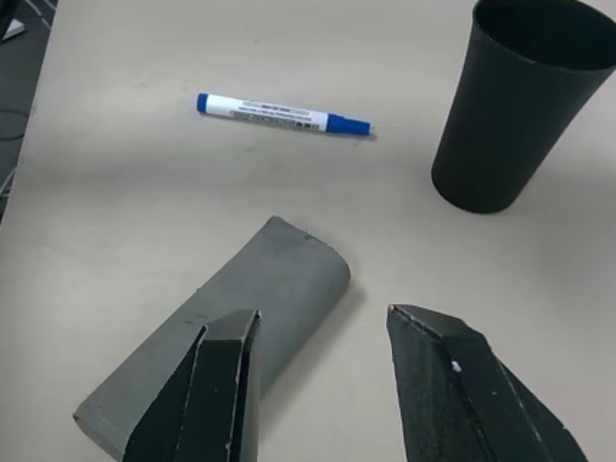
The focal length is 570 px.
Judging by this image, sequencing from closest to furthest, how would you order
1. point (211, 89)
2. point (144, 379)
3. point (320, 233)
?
point (144, 379) → point (320, 233) → point (211, 89)

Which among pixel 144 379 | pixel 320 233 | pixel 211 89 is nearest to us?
pixel 144 379

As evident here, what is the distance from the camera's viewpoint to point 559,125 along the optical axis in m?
0.316

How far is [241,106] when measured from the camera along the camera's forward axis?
409 millimetres

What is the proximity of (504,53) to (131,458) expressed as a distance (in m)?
0.274

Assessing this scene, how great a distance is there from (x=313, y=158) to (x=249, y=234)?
0.081m

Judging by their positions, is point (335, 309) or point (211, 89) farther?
point (211, 89)

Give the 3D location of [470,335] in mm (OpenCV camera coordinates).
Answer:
(23, 15, 81)

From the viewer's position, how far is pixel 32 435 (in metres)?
0.245

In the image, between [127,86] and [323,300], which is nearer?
[323,300]

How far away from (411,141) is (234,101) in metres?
0.128

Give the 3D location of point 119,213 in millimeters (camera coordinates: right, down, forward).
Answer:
(-115, -11, 341)

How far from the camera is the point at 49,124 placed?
0.389m

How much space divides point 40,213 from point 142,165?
7.2cm

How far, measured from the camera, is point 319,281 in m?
0.298

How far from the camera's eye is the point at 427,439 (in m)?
0.080

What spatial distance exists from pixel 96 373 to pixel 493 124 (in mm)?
243

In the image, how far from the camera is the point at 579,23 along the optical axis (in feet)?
1.088

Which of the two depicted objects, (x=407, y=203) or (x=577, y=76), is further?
(x=407, y=203)

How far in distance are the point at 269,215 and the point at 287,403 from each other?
12.6 cm

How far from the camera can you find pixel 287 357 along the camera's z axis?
0.902ft

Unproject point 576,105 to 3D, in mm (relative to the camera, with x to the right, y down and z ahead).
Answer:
(136, -63, 306)

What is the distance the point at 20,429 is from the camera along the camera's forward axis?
0.246 metres
